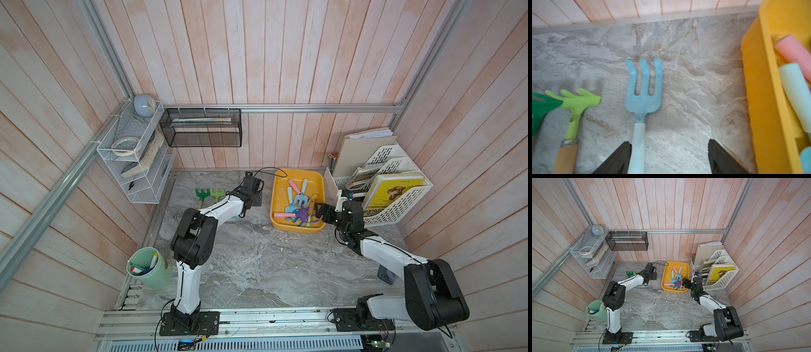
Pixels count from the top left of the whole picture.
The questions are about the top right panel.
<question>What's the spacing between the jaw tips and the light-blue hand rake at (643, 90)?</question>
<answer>Close to 10.9 centimetres.</answer>
